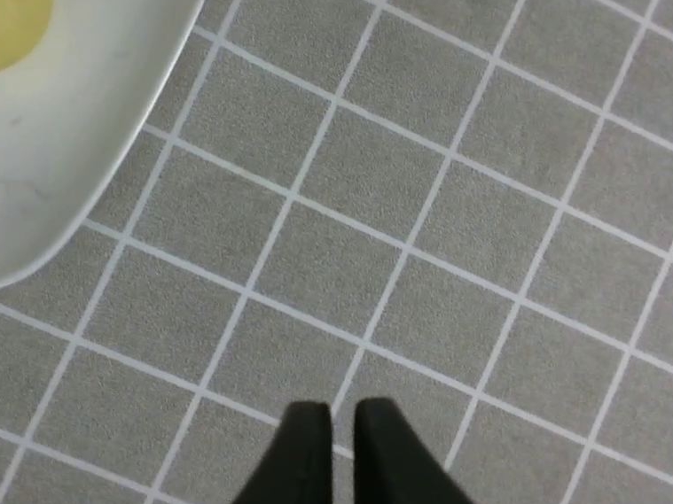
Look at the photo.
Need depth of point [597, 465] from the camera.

Approximately 317 millimeters.

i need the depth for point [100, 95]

Approximately 281 millimeters.

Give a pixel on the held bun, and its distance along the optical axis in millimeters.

No held bun in view.

